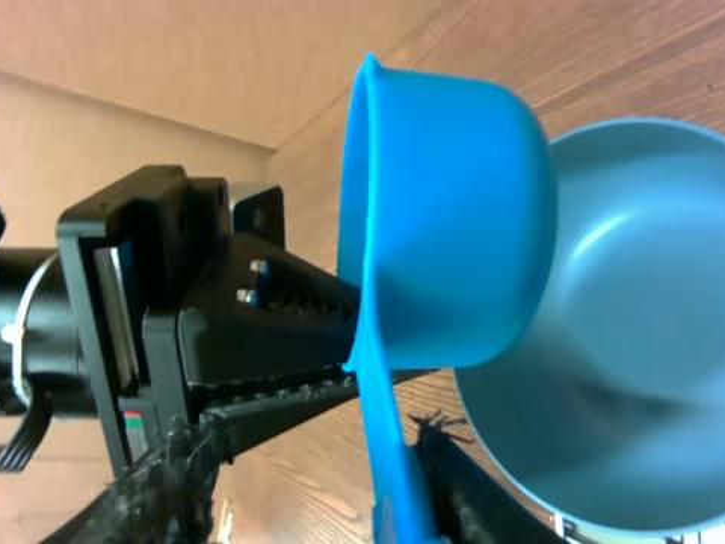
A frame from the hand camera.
What's the range from the camera to the blue scoop at (x=449, y=180)? Answer in centimeters. A rough figure will do. Tell me briefly.
Answer:
It's 10 centimetres away.
left or right for the blue scoop at (x=449, y=180)
Tell me briefly.
Answer:
I'm going with right.
How big a vertical shift, in the gripper's own frame, aims the gripper at the blue scoop at (x=449, y=180)? Answer in centimeters. A rough figure will do. Tell me briefly.
Answer:
About 4 centimetres up.
